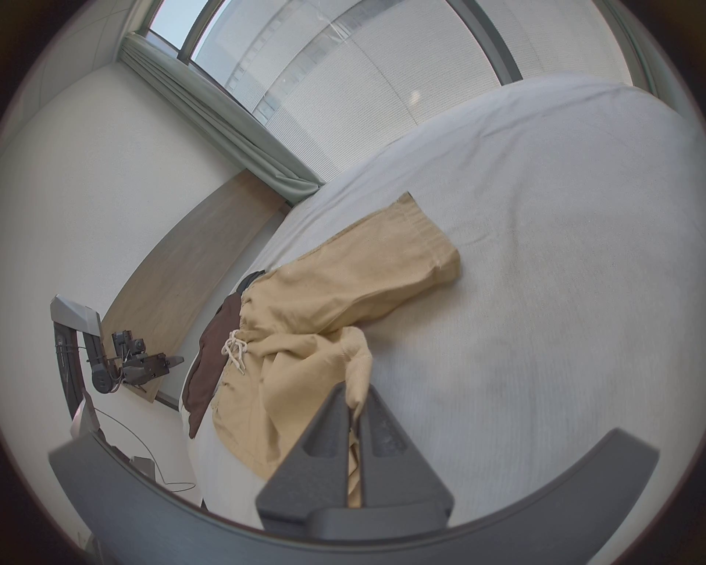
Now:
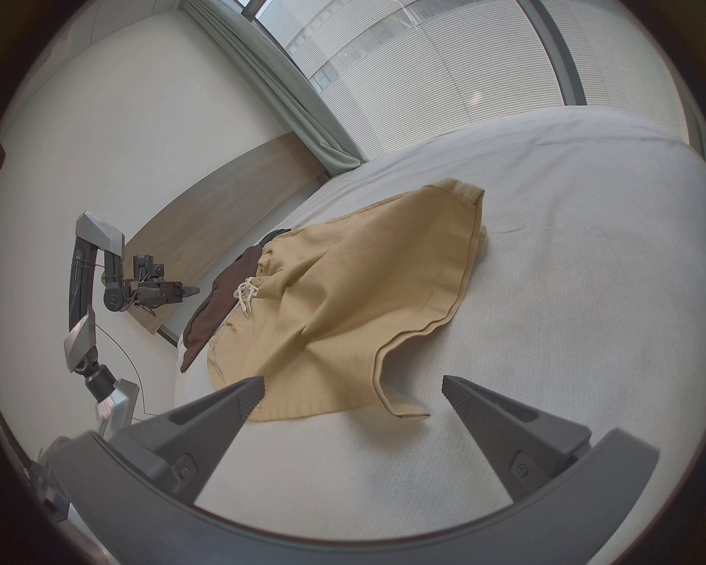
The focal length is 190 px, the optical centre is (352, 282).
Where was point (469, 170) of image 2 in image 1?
[424, 179]
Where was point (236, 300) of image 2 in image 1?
[226, 357]
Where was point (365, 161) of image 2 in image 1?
[322, 184]
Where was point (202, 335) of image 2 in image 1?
[201, 397]
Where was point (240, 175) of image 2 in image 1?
[203, 223]
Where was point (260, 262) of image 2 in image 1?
[242, 313]
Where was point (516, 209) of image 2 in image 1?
[477, 215]
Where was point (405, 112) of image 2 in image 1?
[351, 128]
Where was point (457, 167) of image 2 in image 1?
[412, 178]
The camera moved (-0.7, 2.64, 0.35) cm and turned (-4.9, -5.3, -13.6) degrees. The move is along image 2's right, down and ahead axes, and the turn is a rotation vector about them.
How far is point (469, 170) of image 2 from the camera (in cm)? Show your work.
Same point in image 1: (424, 179)
Lens distortion: too large to triangulate
Estimated depth ≈ 28.6 cm
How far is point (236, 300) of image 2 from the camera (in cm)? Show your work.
Same point in image 1: (226, 357)
Lens distortion: too large to triangulate
Estimated depth ≈ 43.3 cm
